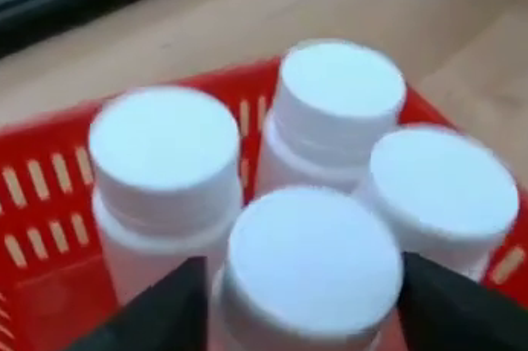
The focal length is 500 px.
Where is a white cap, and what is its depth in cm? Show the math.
Position in the image: (165, 130)
Endpoints: (93, 161), (237, 161)
Size in pixels = 237 - 93 = 144 px
True size ≈ 3.2 cm
Distance = focal length * true size / size in pixels = 500 * 3.2 / 144 = 11.1 cm
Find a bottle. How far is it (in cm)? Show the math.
Position in the image: (437, 186)
Endpoints: (370, 164), (510, 227)
Size in pixels = sqrt((510 - 370)^2 + (227 - 164)^2) = 154 px
True size ≈ 3.2 cm
Distance = focal length * true size / size in pixels = 500 * 3.2 / 154 = 10.4 cm
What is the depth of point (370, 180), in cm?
11.2
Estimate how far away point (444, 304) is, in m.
0.083
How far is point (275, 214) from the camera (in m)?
0.099
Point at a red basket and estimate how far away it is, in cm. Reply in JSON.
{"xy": [2, 292], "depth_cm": 15.8}
